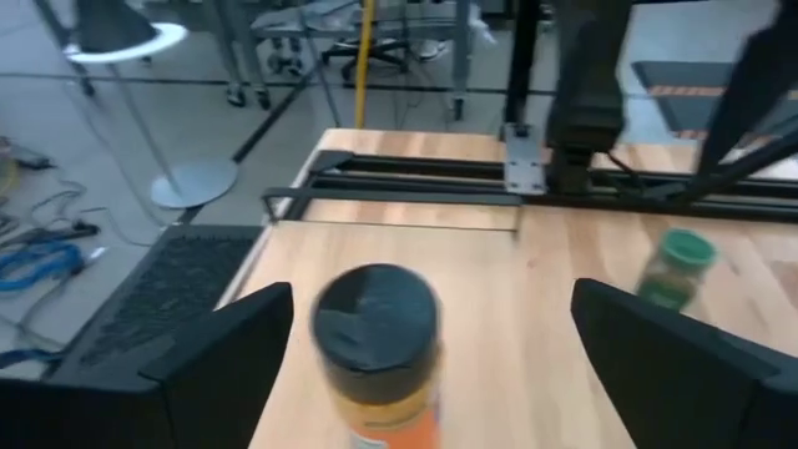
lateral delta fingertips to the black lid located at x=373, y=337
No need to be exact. left: 2 centimetres
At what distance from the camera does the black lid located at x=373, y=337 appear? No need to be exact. 13 centimetres
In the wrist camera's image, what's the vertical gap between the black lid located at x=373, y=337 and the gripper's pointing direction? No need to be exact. down: 2 centimetres
